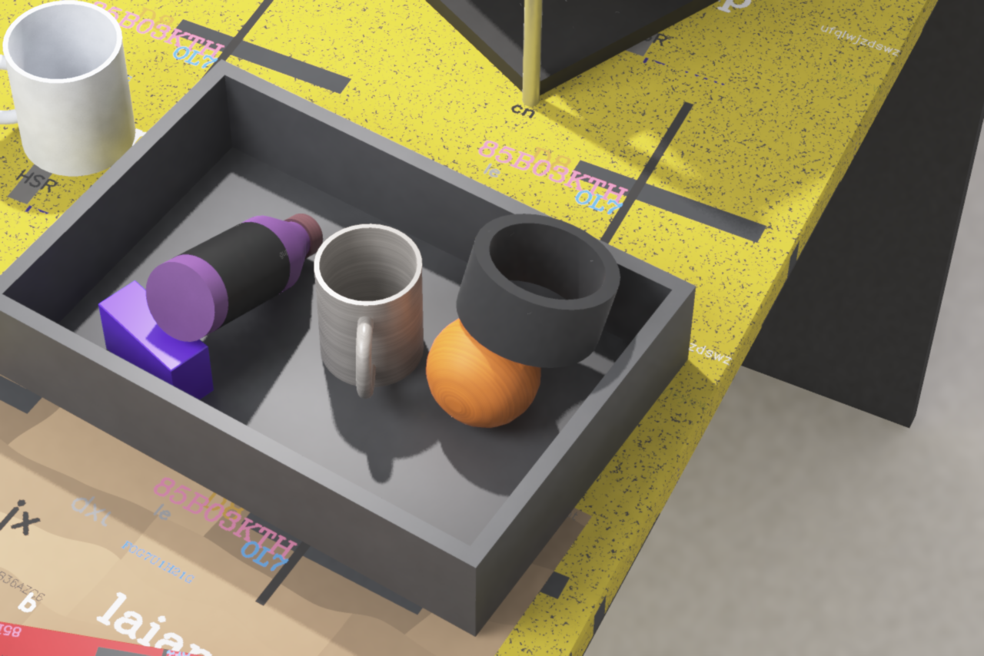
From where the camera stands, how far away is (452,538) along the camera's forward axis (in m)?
1.460

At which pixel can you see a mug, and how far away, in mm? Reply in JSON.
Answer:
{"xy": [370, 328], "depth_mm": 1561}

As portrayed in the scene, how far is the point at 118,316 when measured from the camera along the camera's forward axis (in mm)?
1600

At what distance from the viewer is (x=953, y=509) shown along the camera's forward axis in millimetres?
2610

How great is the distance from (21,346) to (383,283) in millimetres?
241

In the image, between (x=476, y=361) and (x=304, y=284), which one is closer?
(x=476, y=361)

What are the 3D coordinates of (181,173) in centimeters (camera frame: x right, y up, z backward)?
(-21.5, 10.8, -171.4)

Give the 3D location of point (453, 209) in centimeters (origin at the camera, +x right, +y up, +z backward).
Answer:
(-2.6, 8.0, -166.1)

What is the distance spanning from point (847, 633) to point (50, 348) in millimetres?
1180

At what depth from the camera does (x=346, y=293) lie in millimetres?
1643

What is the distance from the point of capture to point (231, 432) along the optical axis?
59.40 inches

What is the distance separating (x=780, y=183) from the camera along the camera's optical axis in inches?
68.80

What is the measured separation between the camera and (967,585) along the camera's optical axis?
8.361ft

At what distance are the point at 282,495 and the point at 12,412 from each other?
0.689 feet

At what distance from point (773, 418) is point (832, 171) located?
95.6cm

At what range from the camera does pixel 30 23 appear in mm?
1725

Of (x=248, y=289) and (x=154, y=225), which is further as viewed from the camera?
(x=154, y=225)

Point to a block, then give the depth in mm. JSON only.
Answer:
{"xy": [153, 343], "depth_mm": 1586}
